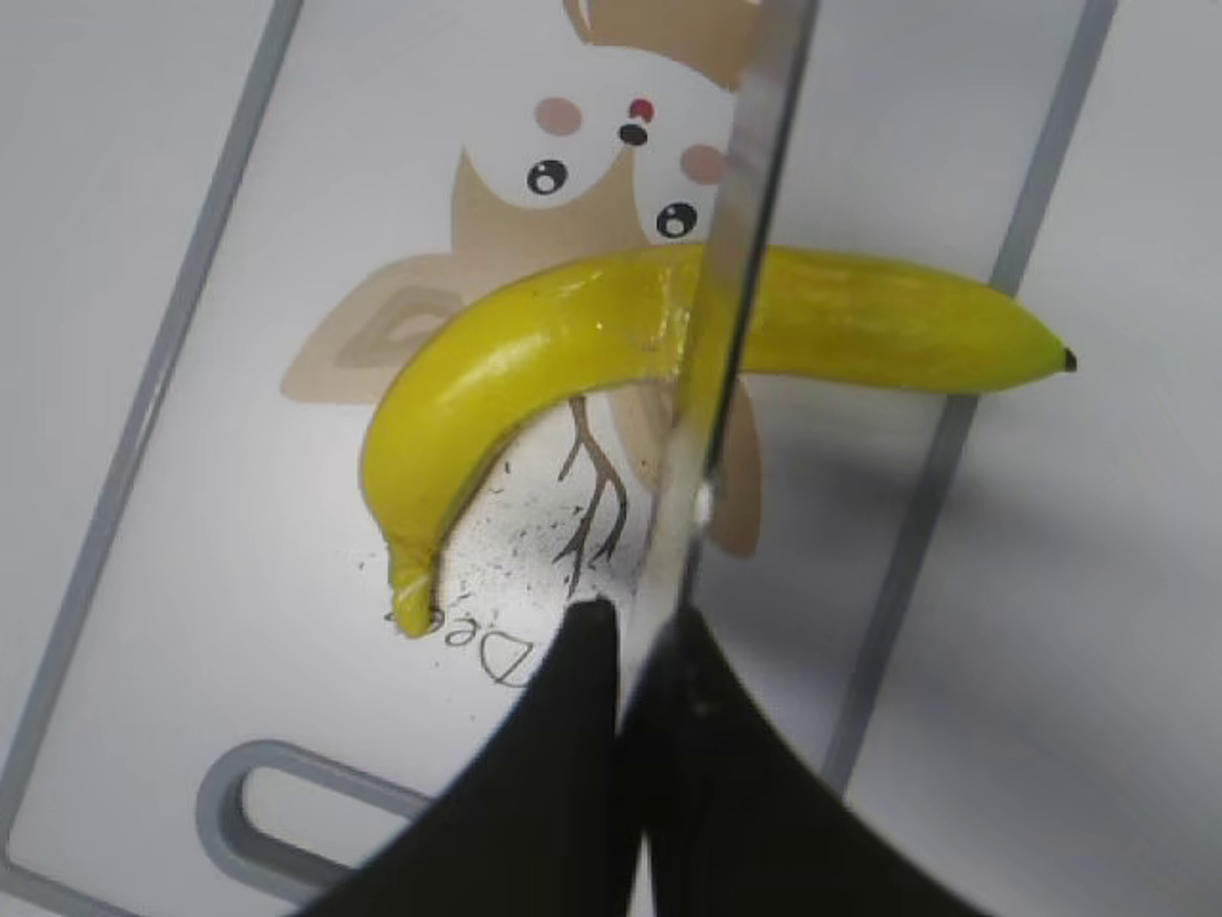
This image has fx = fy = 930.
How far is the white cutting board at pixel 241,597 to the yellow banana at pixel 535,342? 11.9 centimetres
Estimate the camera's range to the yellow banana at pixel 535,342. 23.2 centimetres
